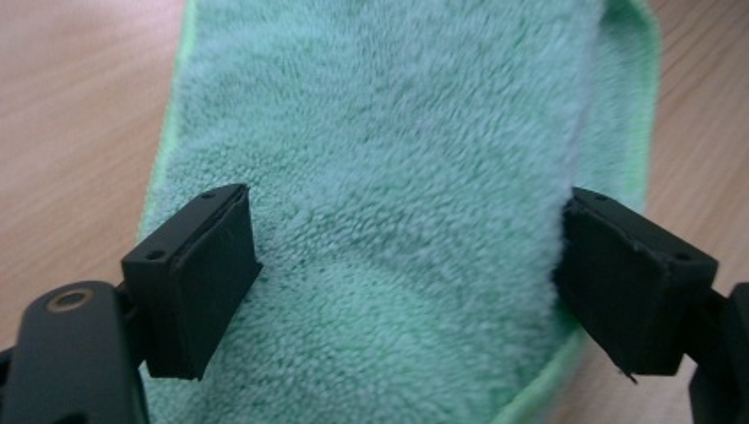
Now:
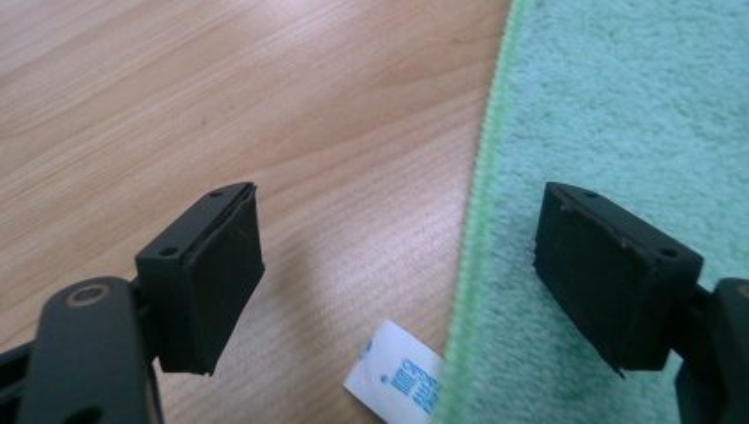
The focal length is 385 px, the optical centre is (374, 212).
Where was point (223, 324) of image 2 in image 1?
on the gripper
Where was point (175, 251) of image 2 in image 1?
on the gripper
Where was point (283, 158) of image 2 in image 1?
out of view
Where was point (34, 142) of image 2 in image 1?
out of view
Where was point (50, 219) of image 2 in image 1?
out of view
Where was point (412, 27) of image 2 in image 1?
out of view
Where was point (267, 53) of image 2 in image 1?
out of view
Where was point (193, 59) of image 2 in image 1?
out of view
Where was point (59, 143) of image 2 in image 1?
out of view
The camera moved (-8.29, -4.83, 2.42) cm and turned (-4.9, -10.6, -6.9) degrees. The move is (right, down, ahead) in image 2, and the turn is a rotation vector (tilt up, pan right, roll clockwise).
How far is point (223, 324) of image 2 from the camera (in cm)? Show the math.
In image 1: it moves with the camera, so can't triangulate
Estimated depth ≈ 7.7 cm
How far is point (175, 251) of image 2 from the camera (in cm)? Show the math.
In image 1: it moves with the camera, so can't triangulate
Estimated depth ≈ 6.7 cm
